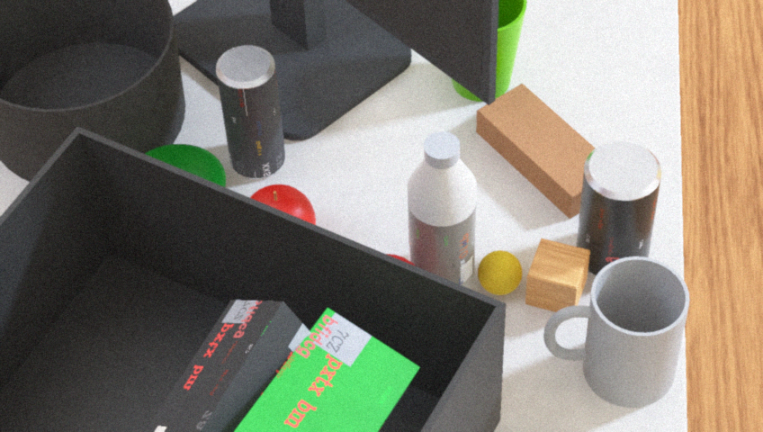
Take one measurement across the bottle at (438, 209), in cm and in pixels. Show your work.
True size: about 5.7 cm
Opposite edges: (408, 209), (475, 209)
Size in pixels = 475 - 408 = 67 px
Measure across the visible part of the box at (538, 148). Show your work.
True size: about 6.4 cm
Opposite edges: (518, 171), (565, 121)
Size in pixels = sqrt((565 - 518)^2 + (171 - 121)^2) = 69 px
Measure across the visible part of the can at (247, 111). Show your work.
True size: about 5.2 cm
Opposite edges: (223, 115), (279, 108)
Size in pixels = sqrt((279 - 223)^2 + (115 - 108)^2) = 56 px
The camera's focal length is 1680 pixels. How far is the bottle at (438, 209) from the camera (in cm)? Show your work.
Distance from the camera = focal length * true size / size in pixels = 1680 * 5.7 / 67 = 142.9 cm
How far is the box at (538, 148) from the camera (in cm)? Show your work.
Distance from the camera = focal length * true size / size in pixels = 1680 * 6.4 / 69 = 155.8 cm
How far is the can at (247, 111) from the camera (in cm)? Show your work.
Distance from the camera = focal length * true size / size in pixels = 1680 * 5.2 / 56 = 156.0 cm
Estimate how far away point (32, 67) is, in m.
1.691
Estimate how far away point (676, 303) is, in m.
1.400
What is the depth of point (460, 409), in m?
1.282
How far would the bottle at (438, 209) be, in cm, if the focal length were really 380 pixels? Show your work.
Distance from the camera = focal length * true size / size in pixels = 380 * 5.7 / 67 = 32.3 cm
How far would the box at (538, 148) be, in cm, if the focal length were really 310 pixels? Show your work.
Distance from the camera = focal length * true size / size in pixels = 310 * 6.4 / 69 = 28.8 cm
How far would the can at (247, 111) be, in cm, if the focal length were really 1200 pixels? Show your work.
Distance from the camera = focal length * true size / size in pixels = 1200 * 5.2 / 56 = 111.4 cm
